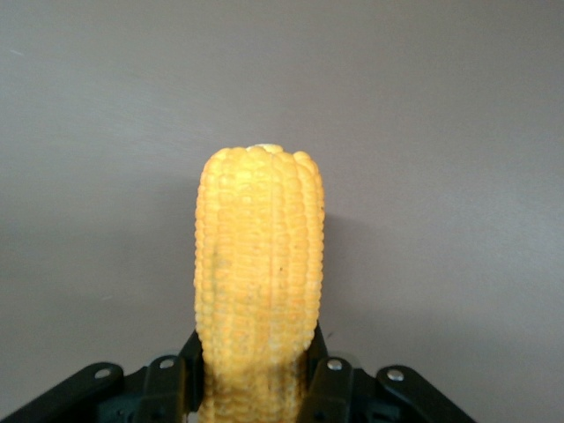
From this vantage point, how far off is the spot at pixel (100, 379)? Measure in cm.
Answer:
10.5 cm
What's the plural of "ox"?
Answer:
Oxen
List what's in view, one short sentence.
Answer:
An ear of corn, two black gripper fingers and a plain gray surface.
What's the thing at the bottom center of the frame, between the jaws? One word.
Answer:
Corn
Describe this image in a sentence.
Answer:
A black gripper is closed around a yellow ear of corn in front of a plain gray background.
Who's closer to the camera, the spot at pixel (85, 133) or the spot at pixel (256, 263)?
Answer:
The spot at pixel (256, 263)
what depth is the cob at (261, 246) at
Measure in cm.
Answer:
12.2 cm
